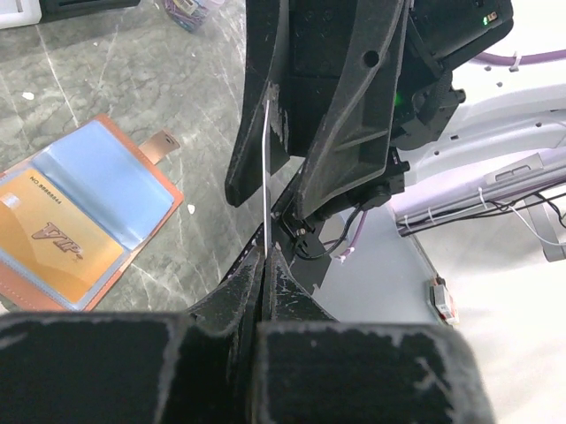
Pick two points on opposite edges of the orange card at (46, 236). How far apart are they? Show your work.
Real size ≈ 5.2 cm
Edges: (21, 264), (74, 206)
Size in the image = √((74 - 21)² + (264 - 206)²) = 79 px
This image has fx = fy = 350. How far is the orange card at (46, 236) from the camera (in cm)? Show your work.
Distance = focal length · real size / size in the image = 350 · 5.2 / 79 = 23.0 cm
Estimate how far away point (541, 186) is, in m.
0.647
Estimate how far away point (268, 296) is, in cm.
9.2
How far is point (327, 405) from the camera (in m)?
0.029
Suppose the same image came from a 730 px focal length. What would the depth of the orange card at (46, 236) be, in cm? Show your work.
Distance = focal length · real size / size in the image = 730 · 5.2 / 79 = 48.1 cm
